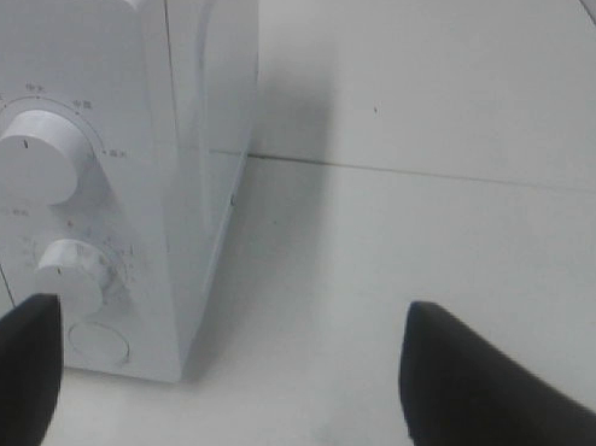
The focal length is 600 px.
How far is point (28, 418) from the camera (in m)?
0.10
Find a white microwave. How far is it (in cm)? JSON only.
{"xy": [53, 68], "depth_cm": 23.7}
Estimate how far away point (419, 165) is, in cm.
53.6
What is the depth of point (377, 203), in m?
0.50
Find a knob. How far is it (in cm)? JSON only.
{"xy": [40, 157], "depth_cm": 24.5}
